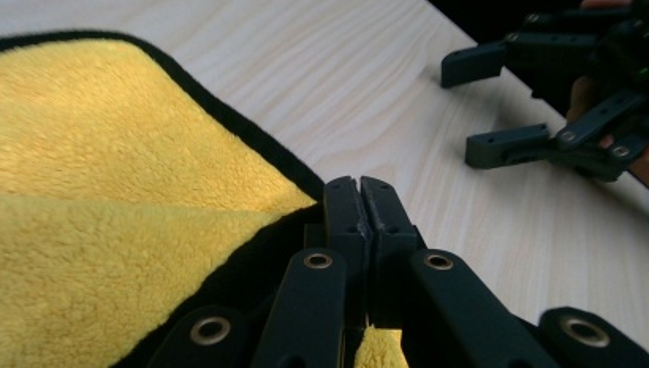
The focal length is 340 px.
Need depth of the spot at pixel column 402, row 99 from the camera. (in centimetres)
Answer:
21.2 centimetres
Tell me how far into the scene the yellow cloth at column 110, row 189 sits, measured from the camera. (in centimetres)
Answer:
10.3 centimetres
Distance of the spot at pixel column 185, row 227 from the lens, in centimetres?
Answer:
8.7 centimetres
In the actual world, the spot at pixel column 184, row 227 is how far from the yellow cloth at column 110, row 189, in centimetres?
Answer:
3.4 centimetres
Find which of the spot at pixel column 178, row 92 and the spot at pixel column 184, row 227 lies farther from the camera.
Answer:
the spot at pixel column 178, row 92
Give the depth of the spot at pixel column 29, row 122 relative to the camera. (in centimetres)
Answer:
10.2 centimetres
how far apart the spot at pixel column 178, row 92 and the spot at pixel column 402, row 99
(in centimetres)
Answer:
13.4 centimetres
